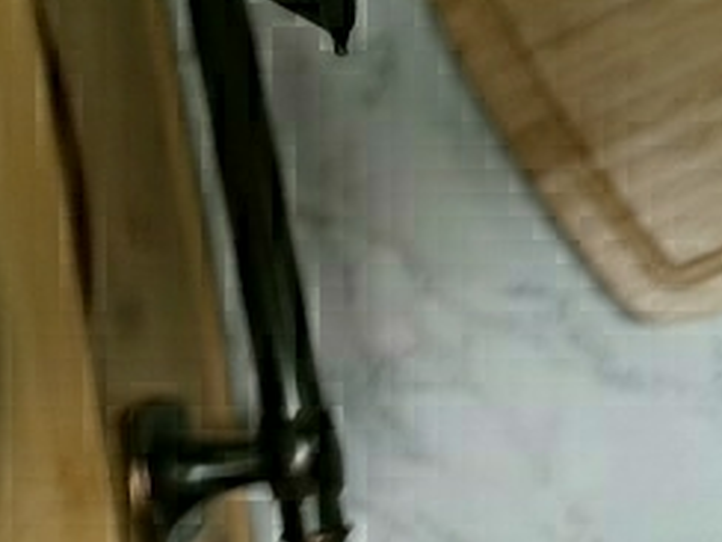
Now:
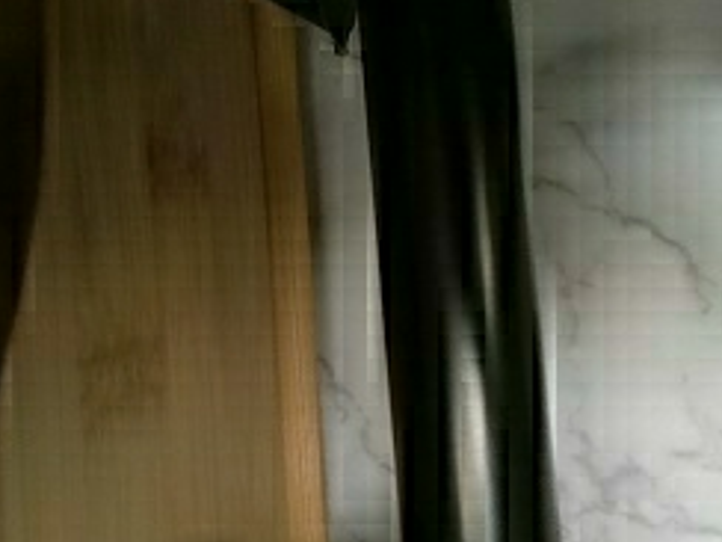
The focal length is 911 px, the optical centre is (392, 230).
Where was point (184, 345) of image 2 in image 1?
[151, 304]
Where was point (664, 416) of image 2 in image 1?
[398, 332]
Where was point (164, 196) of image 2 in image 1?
[138, 237]
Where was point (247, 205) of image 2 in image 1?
[174, 240]
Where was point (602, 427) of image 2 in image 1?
[368, 341]
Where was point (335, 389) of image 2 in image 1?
[228, 337]
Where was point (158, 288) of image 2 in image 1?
[139, 278]
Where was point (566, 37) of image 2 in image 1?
[336, 140]
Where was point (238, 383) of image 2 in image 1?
[176, 326]
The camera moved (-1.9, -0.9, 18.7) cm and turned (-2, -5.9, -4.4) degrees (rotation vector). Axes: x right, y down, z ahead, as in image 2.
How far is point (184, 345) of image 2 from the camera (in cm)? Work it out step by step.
In image 1: (151, 304)
Lens distortion: small
Without the rotation = (151, 304) rotated by (2, 5.9, 4.4) degrees = (246, 256)
Parallax in y = 256 - 345 = -89 px
Pixels from centre = 256 - 230 = 26 px
Depth = (focal length * move down - pixels from centre * move ahead) / parallax = (911 * (-0.9) - 26 * 18.7) / (-89) = (-819.9 - 486.2) / (-89) = -1306.1 / (-89) = 14.7 cm
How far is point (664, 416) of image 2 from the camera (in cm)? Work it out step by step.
In image 1: (398, 332)
Lens distortion: small
Without the rotation = (398, 332) rotated by (2, 5.9, 4.4) degrees = (485, 304)
Parallax in x = 485 - 664 = -179 px
Pixels from centre = 485 - 392 = 93 px
Depth = (focal length * move right - pixels from centre * move ahead) / parallax = (911 * (-1.9) - 93 * 18.7) / (-179) = (-1730.9 - 1739.1) / (-179) = -3470 / (-179) = 19.4 cm
